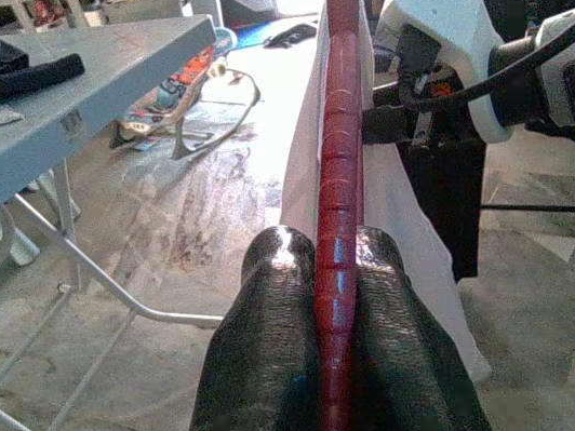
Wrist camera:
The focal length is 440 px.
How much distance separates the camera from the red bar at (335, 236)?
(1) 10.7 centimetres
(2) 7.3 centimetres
2
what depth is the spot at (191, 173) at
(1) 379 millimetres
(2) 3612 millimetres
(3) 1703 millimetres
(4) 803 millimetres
3
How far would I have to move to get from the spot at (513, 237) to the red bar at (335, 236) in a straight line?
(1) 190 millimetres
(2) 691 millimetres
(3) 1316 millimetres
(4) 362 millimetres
3
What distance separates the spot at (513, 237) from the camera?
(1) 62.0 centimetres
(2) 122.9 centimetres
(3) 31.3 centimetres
2
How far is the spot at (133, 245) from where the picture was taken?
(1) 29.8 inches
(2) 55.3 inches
2
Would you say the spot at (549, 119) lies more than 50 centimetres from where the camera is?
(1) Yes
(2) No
2
